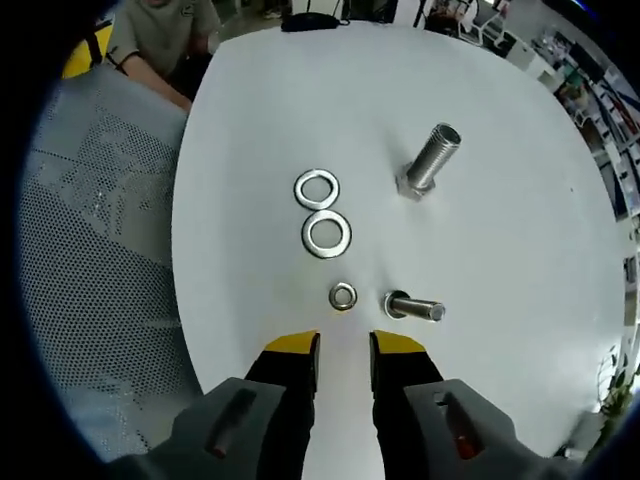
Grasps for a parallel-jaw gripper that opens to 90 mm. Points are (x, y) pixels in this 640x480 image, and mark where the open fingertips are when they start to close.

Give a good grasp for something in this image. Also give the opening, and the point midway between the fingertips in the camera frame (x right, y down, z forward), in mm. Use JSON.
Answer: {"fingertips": [[388, 327], [431, 287]], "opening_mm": 36, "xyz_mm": [43, 40, 114]}

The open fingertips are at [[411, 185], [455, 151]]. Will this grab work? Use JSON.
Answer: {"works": true}

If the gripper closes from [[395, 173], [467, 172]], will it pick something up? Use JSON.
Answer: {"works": true}

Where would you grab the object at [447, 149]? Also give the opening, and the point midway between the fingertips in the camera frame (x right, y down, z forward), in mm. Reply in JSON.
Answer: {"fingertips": [[396, 133], [462, 190]], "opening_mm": 62, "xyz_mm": [65, -55, 131]}

